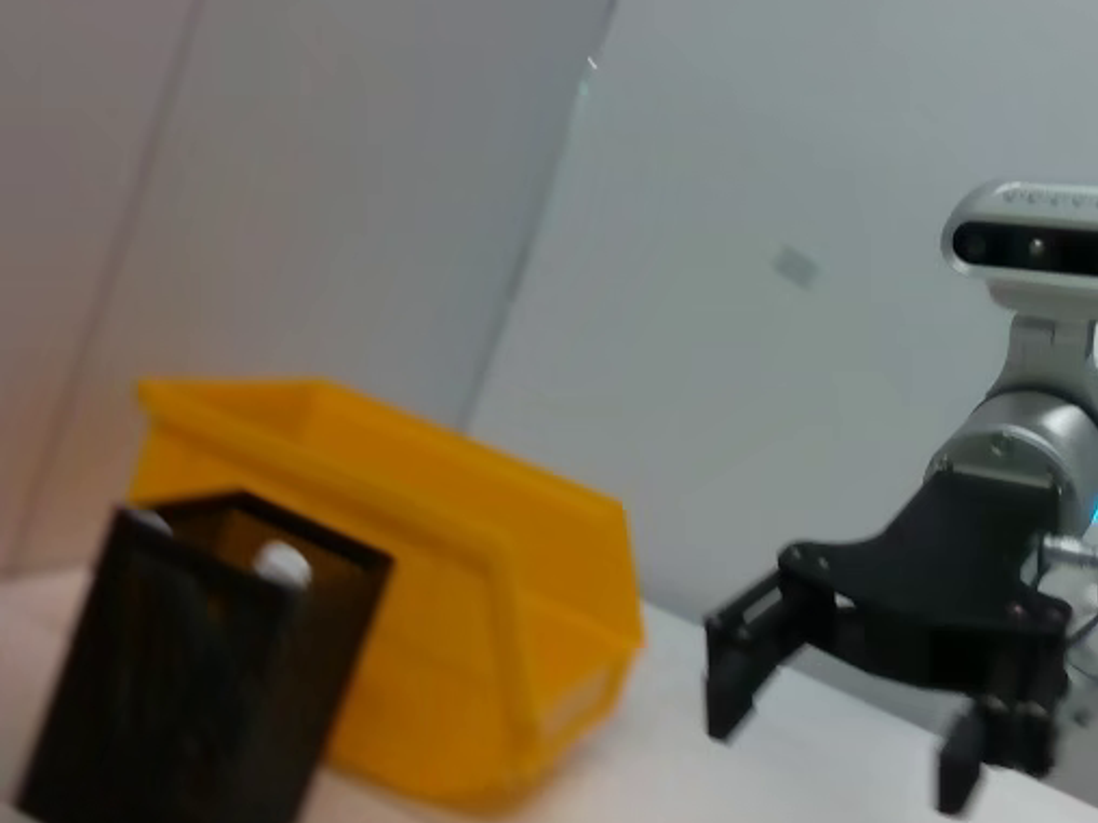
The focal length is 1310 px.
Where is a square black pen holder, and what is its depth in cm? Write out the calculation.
Position in the image: (204, 681)
Endpoints: (75, 636), (330, 731)
Size in the image = √((330 - 75)² + (731 - 636)²) = 272 px
Physical size ≈ 9.3 cm
Distance from the camera = focal length × physical size / size in the image = 1310 × 9.3 / 272 = 44.8 cm
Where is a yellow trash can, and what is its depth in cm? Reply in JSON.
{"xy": [506, 638], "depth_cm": 51.8}
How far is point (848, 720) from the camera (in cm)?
83.4
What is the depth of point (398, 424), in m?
0.671
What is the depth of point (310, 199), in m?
0.721
